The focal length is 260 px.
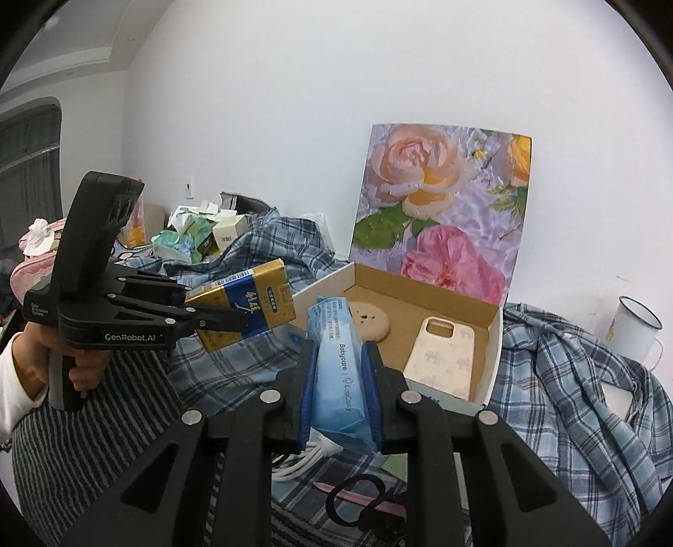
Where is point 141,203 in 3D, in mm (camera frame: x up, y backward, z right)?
(205, -521, -511)

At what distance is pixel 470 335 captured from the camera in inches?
11.13

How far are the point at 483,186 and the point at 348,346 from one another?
348 millimetres

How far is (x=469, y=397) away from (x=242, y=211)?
0.634 meters

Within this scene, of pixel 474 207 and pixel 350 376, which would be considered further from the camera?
pixel 474 207

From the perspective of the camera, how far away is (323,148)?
51.0cm

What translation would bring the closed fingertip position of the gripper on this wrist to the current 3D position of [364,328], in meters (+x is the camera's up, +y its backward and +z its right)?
(-0.017, -0.160, 0.032)

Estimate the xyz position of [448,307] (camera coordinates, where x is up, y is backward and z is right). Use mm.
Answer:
(-35, -330, 155)

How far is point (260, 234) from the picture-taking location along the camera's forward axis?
44.9 centimetres

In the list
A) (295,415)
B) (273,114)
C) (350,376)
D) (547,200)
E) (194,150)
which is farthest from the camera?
(194,150)

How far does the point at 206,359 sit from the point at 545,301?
0.516m

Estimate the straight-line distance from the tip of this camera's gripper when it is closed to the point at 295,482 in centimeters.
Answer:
10.9

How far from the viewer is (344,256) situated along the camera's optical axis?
549 millimetres

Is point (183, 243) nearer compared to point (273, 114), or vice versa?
point (183, 243)

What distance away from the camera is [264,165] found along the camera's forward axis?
625 millimetres

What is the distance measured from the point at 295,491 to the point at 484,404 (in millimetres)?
153

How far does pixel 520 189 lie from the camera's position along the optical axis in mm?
291

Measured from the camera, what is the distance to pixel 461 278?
362mm

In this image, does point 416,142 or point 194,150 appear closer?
point 416,142

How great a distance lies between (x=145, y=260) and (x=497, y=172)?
60.9 centimetres

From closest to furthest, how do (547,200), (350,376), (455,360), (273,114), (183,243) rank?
1. (350,376)
2. (455,360)
3. (547,200)
4. (183,243)
5. (273,114)

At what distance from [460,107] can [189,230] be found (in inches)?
21.58

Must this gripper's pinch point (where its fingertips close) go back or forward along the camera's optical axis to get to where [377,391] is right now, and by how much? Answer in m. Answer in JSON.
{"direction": "back", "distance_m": 0.047}

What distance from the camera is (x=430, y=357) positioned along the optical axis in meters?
0.251

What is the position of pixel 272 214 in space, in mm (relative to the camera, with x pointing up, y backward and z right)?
(153, -568, -143)

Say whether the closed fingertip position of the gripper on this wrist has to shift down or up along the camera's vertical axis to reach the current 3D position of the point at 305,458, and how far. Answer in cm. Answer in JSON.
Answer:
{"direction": "down", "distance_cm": 8.7}

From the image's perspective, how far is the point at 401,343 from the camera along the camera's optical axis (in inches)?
11.28
